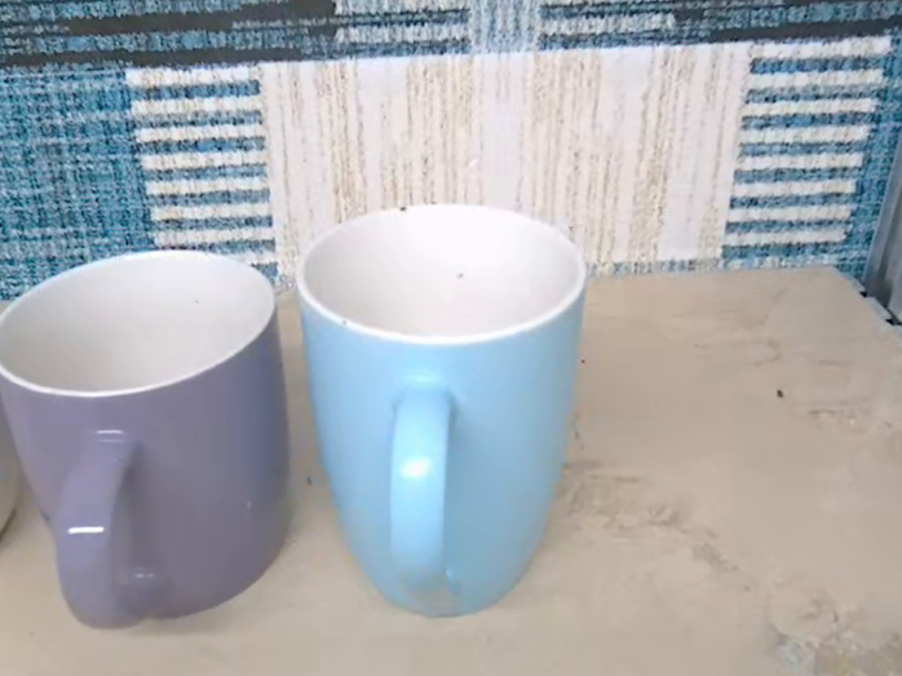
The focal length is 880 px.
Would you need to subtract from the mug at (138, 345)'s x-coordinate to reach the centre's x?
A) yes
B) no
B
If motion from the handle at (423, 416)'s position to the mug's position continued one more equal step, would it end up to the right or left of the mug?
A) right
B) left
B
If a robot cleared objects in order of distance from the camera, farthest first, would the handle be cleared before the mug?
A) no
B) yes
A
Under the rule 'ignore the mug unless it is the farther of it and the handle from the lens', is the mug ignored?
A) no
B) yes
A
